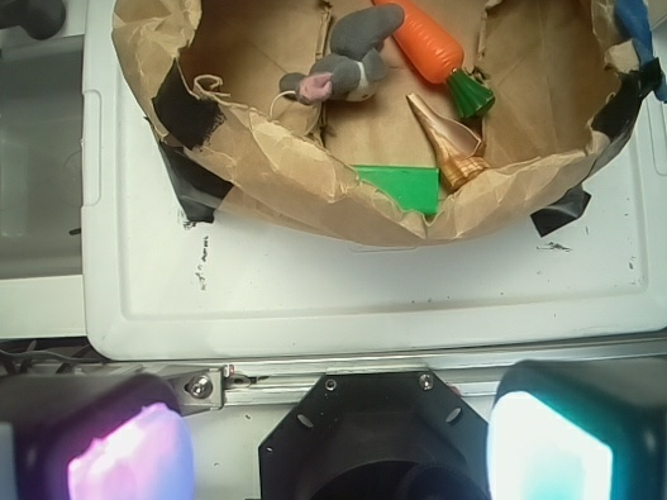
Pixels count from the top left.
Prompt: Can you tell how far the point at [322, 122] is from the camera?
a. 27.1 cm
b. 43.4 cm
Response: a

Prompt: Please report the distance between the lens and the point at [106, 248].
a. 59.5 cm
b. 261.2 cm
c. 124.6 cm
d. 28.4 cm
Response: d

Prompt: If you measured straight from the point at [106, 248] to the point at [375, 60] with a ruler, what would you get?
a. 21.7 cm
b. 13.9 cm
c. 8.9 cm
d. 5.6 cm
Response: a

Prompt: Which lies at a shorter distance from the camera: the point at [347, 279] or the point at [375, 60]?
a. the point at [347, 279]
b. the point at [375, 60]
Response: b

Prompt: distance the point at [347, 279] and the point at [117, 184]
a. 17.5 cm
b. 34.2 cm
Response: a

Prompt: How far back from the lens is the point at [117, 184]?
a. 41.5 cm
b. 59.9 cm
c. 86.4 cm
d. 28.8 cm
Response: d

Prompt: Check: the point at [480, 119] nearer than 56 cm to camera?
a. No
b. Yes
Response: b

